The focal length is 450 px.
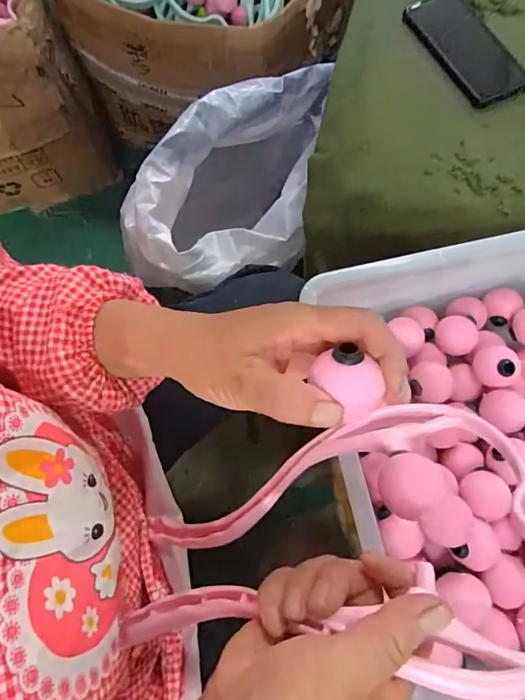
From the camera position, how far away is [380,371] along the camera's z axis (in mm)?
239

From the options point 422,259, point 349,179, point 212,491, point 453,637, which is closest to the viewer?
point 453,637

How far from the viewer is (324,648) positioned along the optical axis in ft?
0.719

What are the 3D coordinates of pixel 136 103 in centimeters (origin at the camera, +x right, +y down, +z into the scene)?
(-25.9, -50.7, 89.0)

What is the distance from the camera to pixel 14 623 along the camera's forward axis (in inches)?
8.43

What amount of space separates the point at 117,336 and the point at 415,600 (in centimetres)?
22.2

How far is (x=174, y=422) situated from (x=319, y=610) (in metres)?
0.330

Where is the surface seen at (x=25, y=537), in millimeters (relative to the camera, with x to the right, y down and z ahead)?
(-121, 95, 236)

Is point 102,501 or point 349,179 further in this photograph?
point 349,179

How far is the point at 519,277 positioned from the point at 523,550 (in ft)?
0.856

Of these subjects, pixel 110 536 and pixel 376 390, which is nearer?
pixel 376 390

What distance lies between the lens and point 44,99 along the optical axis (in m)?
0.764

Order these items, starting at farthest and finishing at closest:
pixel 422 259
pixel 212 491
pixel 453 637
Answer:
pixel 212 491 → pixel 422 259 → pixel 453 637

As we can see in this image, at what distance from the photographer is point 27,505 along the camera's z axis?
9.48 inches

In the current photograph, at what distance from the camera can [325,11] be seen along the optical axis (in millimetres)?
708

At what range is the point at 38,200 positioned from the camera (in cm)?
106.1

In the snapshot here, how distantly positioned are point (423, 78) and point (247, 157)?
525 millimetres

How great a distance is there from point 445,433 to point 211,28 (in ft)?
2.165

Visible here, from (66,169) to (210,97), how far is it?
1.694 feet

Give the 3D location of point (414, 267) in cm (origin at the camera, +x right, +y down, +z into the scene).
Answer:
(14.7, -8.0, 43.7)

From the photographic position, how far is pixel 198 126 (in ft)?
1.955

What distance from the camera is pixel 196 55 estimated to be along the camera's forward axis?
721 mm

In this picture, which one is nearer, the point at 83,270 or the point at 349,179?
the point at 83,270
